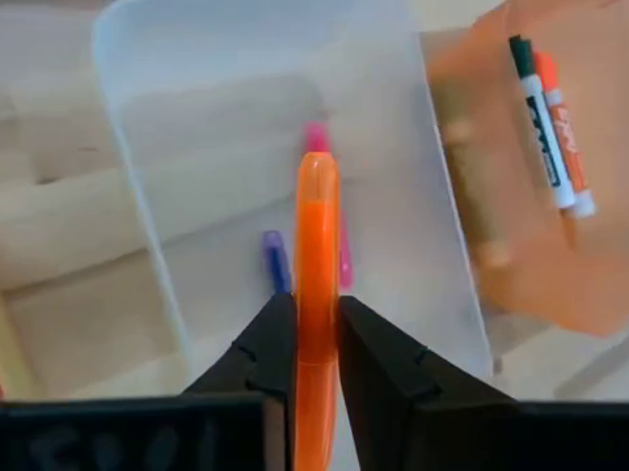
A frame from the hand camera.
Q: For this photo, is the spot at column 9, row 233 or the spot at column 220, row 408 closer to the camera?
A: the spot at column 220, row 408
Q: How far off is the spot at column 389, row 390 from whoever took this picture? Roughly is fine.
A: about 0.07m
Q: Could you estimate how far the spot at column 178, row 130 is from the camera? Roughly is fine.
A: about 0.20m
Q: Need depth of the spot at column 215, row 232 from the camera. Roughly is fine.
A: about 0.20m
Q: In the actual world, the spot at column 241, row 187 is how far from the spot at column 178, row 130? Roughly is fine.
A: about 0.04m
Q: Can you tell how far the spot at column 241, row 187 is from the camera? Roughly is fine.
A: about 0.21m
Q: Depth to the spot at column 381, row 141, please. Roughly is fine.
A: about 0.25m
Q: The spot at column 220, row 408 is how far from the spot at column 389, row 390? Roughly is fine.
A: about 0.04m
